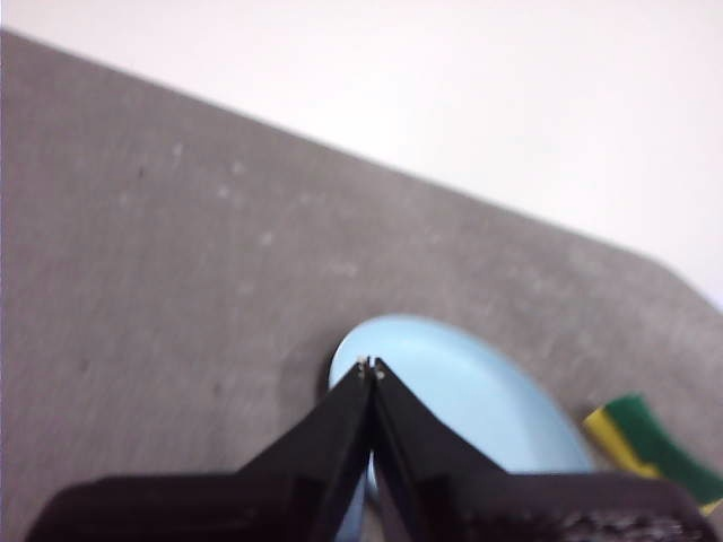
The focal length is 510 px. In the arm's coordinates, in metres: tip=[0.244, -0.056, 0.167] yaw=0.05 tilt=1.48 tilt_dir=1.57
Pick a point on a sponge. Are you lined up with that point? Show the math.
Sponge: pixel (655, 446)
Spot straight below the gripper: below the picture
Error right in the picture ≈ 0.307 m
Error up in the picture ≈ 0.203 m
Picture right, in the arm's axes = (cos(yaw), sin(yaw)) = (cos(0.05), sin(0.05)) = (0.999, 0.050)
Picture up, in the arm's axes = (-sin(yaw), cos(yaw)) = (-0.050, 0.999)
Move = error right * picture right + error up * picture up = 0.307 * (0.999, 0.050) + 0.203 * (-0.050, 0.999) = (0.297, 0.218) m
Target = tip + move = (0.244, -0.056) + (0.297, 0.218) = (0.541, 0.162) m
Length of the move = sqrt(0.297^2 + 0.218^2) = 0.368 m
Lined up (within 0.02 m)? 0.368 >= 0.02, so no
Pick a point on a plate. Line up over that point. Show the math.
Plate: pixel (475, 395)
Spot straight below the gripper: below the picture
Error right in the picture ≈ 0.157 m
Error up in the picture ≈ 0.219 m
Picture right, in the arm's axes = (cos(yaw), sin(yaw)) = (cos(0.05), sin(0.05)) = (0.999, 0.050)
Picture up, in the arm's axes = (-sin(yaw), cos(yaw)) = (-0.050, 0.999)
Move = error right * picture right + error up * picture up = 0.157 * (0.999, 0.050) + 0.219 * (-0.050, 0.999) = (0.146, 0.227) m
Target = tip + move = (0.244, -0.056) + (0.146, 0.227) = (0.390, 0.171) m
Length of the move = sqrt(0.146^2 + 0.227^2) = 0.270 m
Lined up already (within 0.02 m)? 0.270 >= 0.02, so no
